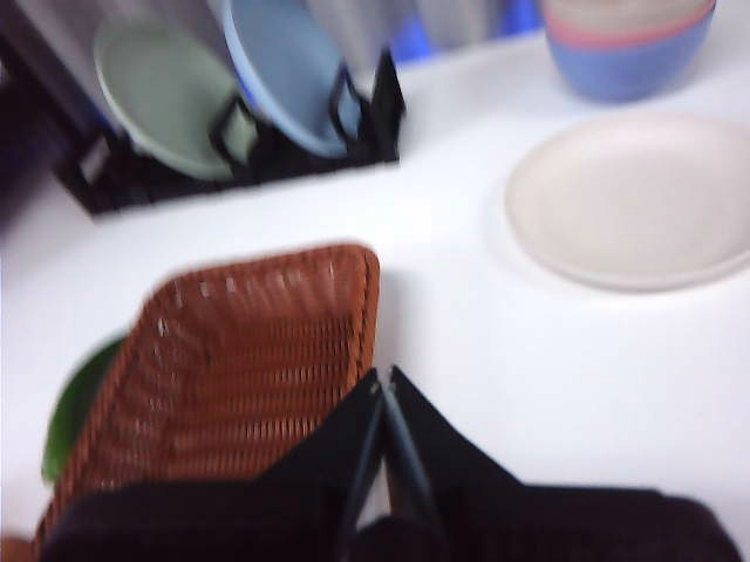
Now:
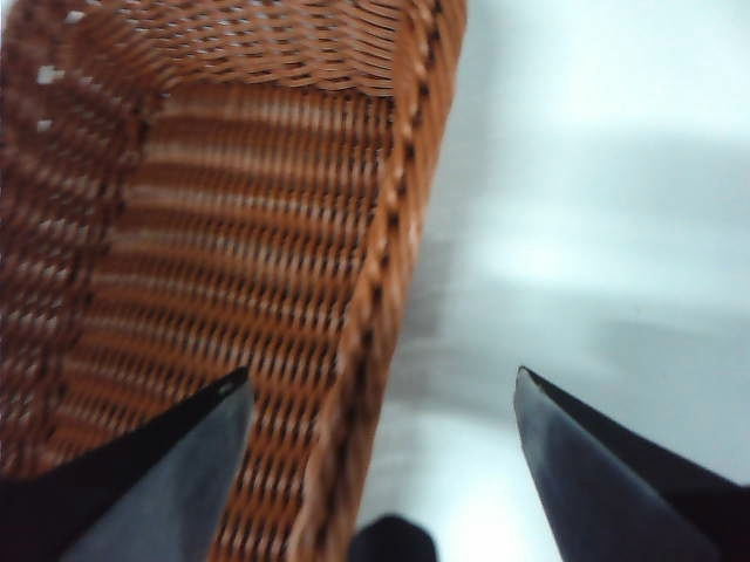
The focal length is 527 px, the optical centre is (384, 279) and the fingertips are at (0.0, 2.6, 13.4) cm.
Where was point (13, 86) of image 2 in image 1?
[147, 334]
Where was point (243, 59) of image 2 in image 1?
[270, 311]
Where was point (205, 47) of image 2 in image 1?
[249, 309]
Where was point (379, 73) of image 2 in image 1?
[342, 306]
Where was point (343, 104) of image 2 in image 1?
[326, 322]
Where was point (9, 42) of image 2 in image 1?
[148, 314]
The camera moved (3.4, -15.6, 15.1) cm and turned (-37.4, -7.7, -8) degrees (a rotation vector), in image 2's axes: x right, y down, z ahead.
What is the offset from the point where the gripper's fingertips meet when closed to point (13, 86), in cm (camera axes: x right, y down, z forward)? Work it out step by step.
Same point in image 1: (147, 334)
Lens distortion: small
With the camera's turn undone = (147, 334) rotated by (37.4, 7.7, 8) degrees = (216, -71)
Disparity in x = 216 − 13 = 203 px
Pixels from centre = 216 − 384 = -168 px
Depth = (focal length × move right − pixels from centre × move ahead) / disparity = (527 × 3.4 − (-168) × 15.1) / 203 = (1791.8 − (-2536.8)) / 203 = 4328.6 / 203 = 21.3 cm
Right of the camera = (x − centre x) × depth / focal length = (13 − 384) × 21.3 / 527 = -15.0 cm
Down from the camera = (y − centre y) × depth / focal length = (86 − 279) × 21.3 / 527 = -7.8 cm
From the fingertips = (right, down, depth) − fingertips = (-15.0, -7.8, 21.3) − (0.0, 2.6, 13.4) = (-15.0, -10.4, 7.9) cm
If I closed now, would that point be between the fingertips? no
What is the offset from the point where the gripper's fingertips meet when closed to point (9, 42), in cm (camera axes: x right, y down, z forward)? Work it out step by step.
Same point in image 1: (148, 314)
Lens distortion: small
With the camera's turn undone = (148, 314) rotated by (37.4, 7.7, 8) degrees = (215, -99)
Disparity in x = 215 − 9 = 206 px
Pixels from centre = 215 − 384 = -169 px
Depth = (focal length × move right − pixels from centre × move ahead) / disparity = (527 × 3.4 − (-169) × 15.1) / 206 = (1791.8 − (-2551.9)) / 206 = 4343.7 / 206 = 21.1 cm
Right of the camera = (x − centre x) × depth / focal length = (9 − 384) × 21.1 / 527 = -15.0 cm
Down from the camera = (y − centre y) × depth / focal length = (42 − 279) × 21.1 / 527 = -9.5 cm
From the fingertips = (right, down, depth) − fingertips = (-15.0, -9.5, 21.1) − (0.0, 2.6, 13.4) = (-15.0, -12.1, 7.7) cm
If I closed now, would that point be between the fingertips? no
